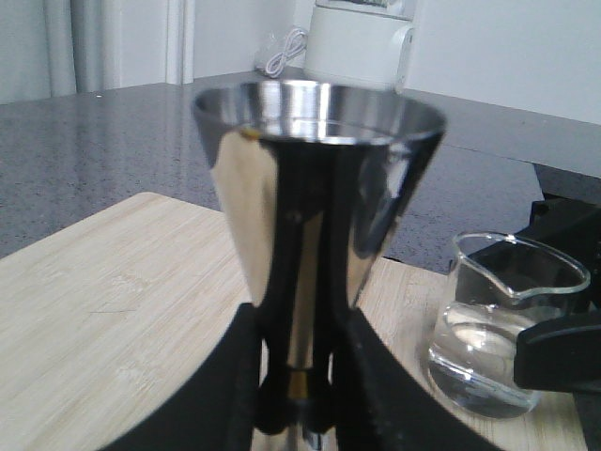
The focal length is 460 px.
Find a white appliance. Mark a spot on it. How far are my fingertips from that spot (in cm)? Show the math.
Where the fingertips would meet: pixel (299, 338), depth ≈ 11.6 cm
White appliance: pixel (360, 39), depth ≈ 89.6 cm
Forward = object depth − fingertip depth = 89.6 − 11.6 = 78.0 cm
Right of the fingertips ≈ 11.4 cm
Down from the fingertips ≈ -35.4 cm
Distance = √(forward² + right² + down²) = √(78.0² + 11.4² + (-35.4)²) = 86.4 cm
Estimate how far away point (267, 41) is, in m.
1.125
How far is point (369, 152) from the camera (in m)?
0.073
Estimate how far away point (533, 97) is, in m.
1.135
